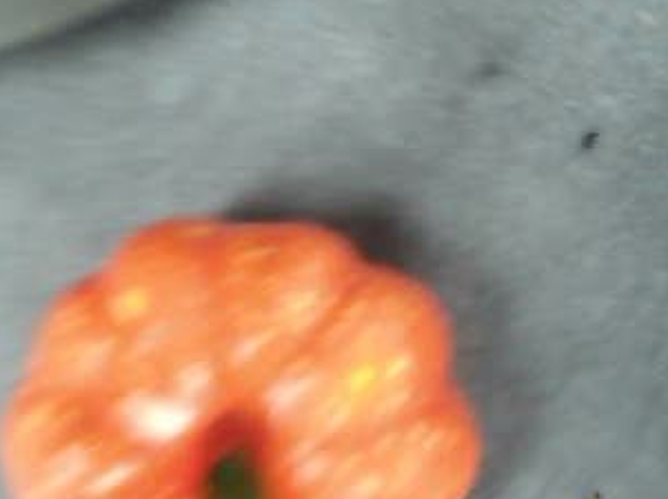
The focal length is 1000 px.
Looking through the camera, point [642, 475] is about two hundred nine millimetres away.
Measured from the camera, point [471, 229] is two hundred thirteen millimetres away.
In camera coordinates, point [129, 331] has a depth of one hundred sixty-four millimetres.
Of the pair point [138, 282] and point [611, 402], the one farther out is point [611, 402].
The straight-line distance between point [129, 331] and point [611, 402] is one hundred three millimetres.
